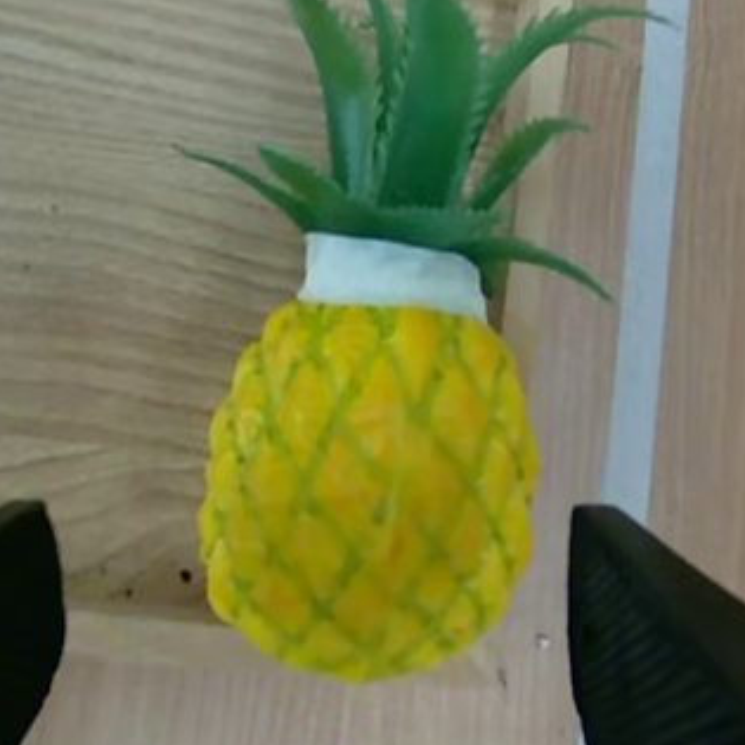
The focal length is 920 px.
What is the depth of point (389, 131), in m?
0.15
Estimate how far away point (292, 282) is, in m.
0.20
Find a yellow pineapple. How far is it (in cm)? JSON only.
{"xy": [370, 478], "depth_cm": 14.0}
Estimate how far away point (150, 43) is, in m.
0.19
